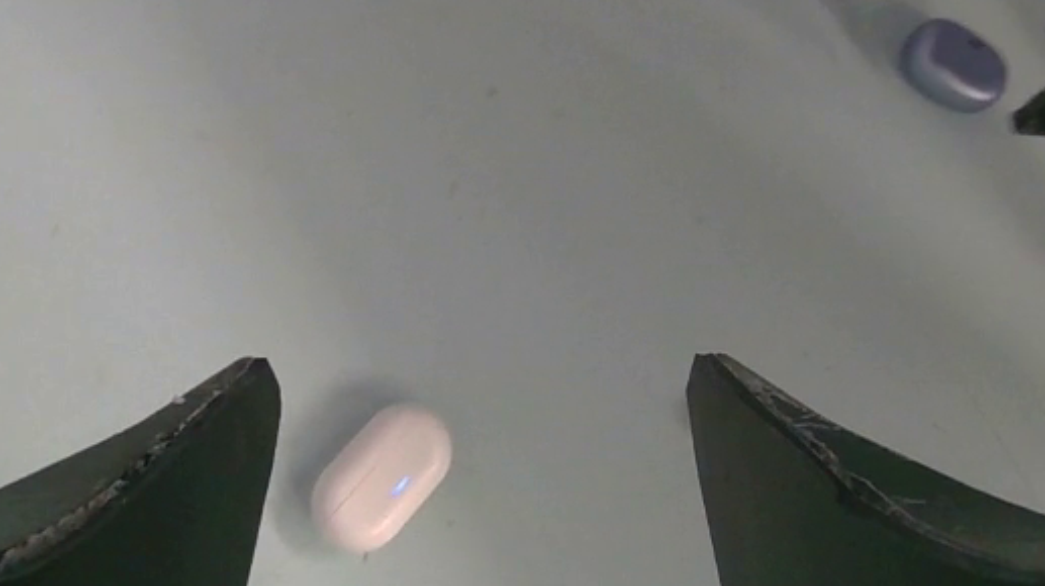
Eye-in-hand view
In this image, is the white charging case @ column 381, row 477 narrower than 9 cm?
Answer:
yes
